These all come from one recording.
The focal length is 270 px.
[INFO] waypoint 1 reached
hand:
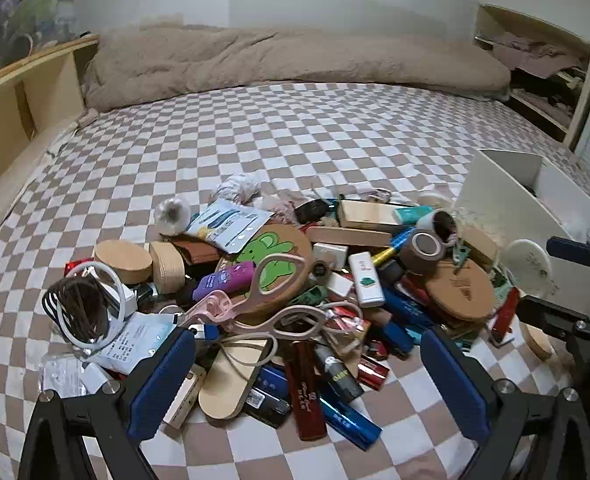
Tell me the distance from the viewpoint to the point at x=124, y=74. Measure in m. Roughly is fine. 0.64 m
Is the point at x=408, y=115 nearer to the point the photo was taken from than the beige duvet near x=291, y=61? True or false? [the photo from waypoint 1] True
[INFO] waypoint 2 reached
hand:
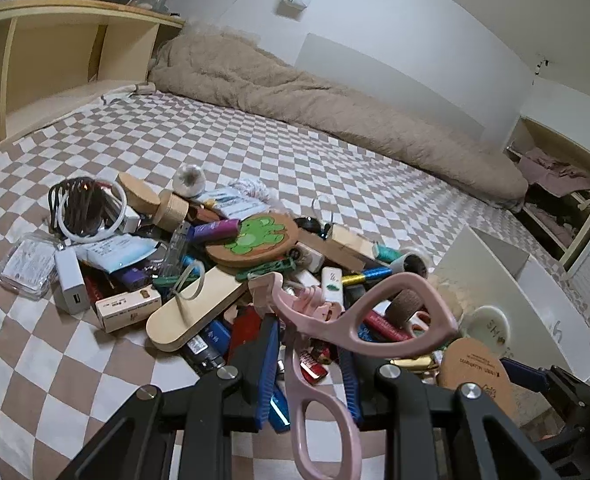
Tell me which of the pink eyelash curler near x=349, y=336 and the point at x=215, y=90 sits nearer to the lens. The pink eyelash curler near x=349, y=336
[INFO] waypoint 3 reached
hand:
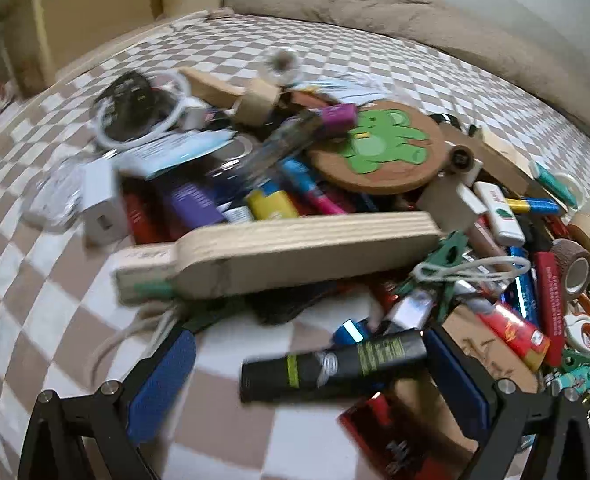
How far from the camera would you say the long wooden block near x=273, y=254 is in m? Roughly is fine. 0.10 m
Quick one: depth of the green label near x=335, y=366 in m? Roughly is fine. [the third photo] 0.10 m
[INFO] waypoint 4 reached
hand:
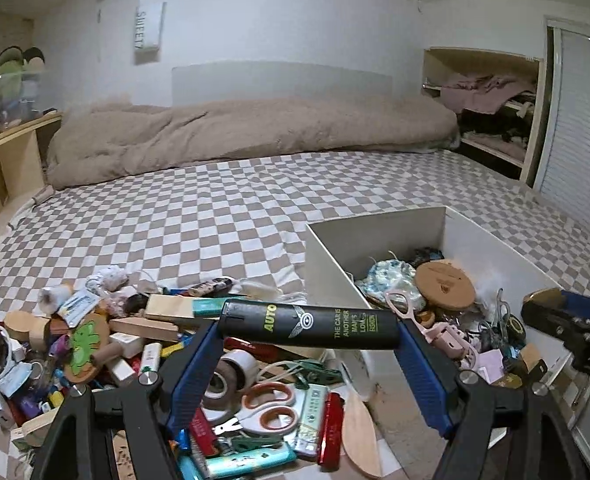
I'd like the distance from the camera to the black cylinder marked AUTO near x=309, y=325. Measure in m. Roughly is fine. 0.11 m
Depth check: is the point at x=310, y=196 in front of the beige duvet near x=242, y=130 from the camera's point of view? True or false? True
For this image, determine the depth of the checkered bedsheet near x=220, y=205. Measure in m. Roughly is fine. 0.65 m
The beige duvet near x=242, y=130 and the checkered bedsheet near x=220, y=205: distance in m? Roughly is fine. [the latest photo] 0.46 m
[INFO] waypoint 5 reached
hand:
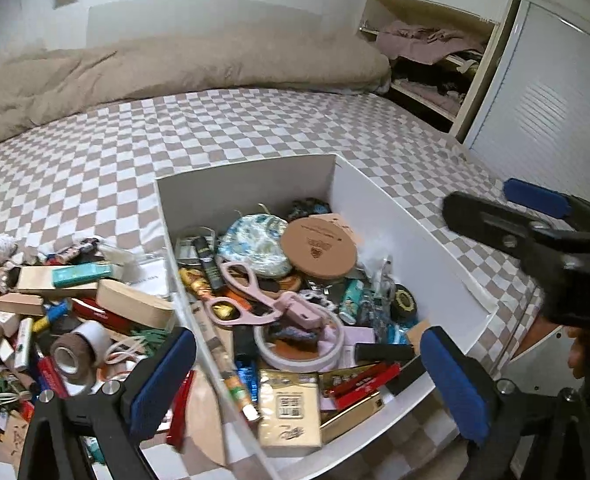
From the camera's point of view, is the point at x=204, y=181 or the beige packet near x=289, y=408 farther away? The point at x=204, y=181
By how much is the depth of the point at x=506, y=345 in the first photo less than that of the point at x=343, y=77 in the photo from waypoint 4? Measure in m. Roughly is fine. 1.01 m
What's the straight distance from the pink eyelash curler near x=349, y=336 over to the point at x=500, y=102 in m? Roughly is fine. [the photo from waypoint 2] 1.85 m
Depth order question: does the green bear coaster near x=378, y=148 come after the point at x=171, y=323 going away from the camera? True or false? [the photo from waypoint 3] True
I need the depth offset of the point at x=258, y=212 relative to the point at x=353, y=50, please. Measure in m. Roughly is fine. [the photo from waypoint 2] -0.73 m
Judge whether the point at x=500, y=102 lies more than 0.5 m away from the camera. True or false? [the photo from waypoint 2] True
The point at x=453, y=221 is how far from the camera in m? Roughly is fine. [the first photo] 0.27 m
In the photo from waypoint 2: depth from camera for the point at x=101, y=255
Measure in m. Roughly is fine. 0.19 m
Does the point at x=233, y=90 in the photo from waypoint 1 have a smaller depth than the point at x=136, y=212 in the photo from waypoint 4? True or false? False
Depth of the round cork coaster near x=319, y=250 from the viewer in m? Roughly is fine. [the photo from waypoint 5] 0.33 m
